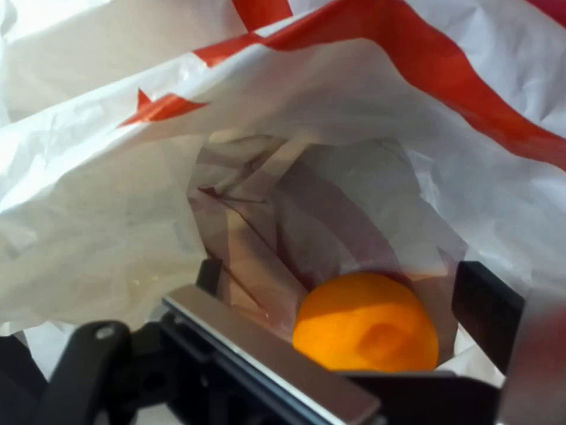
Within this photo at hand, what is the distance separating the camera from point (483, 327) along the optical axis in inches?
5.74

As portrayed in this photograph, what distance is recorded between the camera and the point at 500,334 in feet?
0.450

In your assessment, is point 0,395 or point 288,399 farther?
point 0,395

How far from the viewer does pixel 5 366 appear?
800mm

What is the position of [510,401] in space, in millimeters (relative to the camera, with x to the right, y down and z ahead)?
(39, 33, 77)

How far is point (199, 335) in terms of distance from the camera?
102 mm

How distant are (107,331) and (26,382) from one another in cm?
90.7

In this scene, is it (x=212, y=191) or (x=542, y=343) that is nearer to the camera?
(x=542, y=343)

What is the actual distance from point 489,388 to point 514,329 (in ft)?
0.154

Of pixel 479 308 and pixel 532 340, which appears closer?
pixel 532 340

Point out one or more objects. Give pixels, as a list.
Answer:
- plastic bag [73, 236]
- orange [369, 316]

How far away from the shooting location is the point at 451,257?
0.175m

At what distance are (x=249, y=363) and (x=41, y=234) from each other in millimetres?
106

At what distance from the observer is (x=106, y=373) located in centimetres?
8.6

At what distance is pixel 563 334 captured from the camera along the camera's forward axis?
0.349ft

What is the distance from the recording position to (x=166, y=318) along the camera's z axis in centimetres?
11.0

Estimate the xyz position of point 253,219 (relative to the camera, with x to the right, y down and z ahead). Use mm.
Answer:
(-14, 3, 201)

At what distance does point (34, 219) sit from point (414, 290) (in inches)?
5.94
